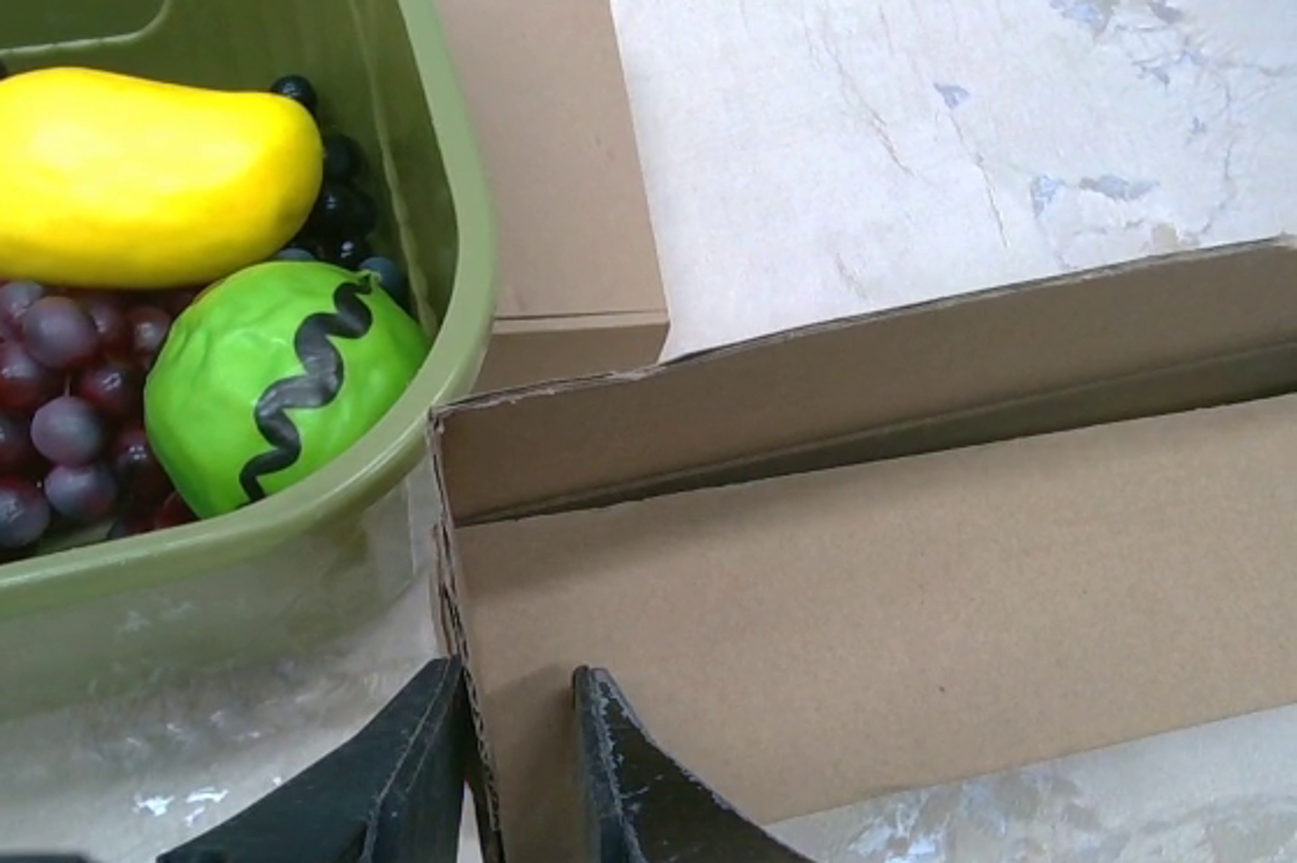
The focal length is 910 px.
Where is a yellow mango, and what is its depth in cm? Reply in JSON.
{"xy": [114, 177], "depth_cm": 26.2}
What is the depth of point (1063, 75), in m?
0.47
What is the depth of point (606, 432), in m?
0.14
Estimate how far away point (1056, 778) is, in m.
0.34
